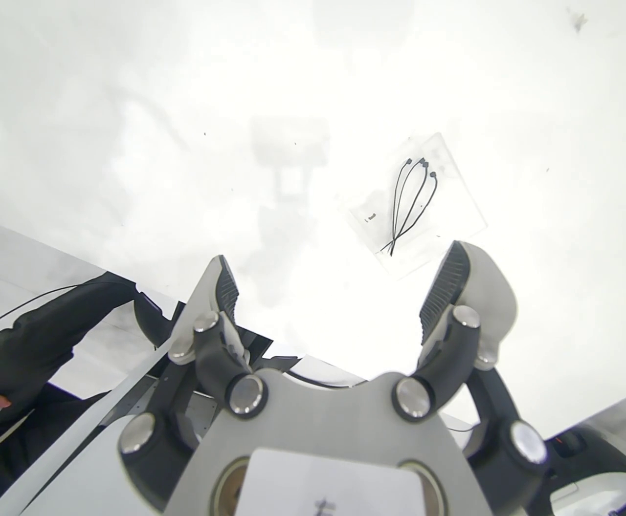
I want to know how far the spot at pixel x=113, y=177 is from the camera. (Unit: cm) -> 20.4 centimetres
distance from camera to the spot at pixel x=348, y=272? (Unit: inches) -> 9.8 inches
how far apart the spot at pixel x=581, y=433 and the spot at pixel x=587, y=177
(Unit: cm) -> 221.0 centimetres
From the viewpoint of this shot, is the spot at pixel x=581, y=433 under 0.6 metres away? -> no
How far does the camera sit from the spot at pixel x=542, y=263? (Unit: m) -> 0.244 metres
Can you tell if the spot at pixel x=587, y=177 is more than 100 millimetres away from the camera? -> yes
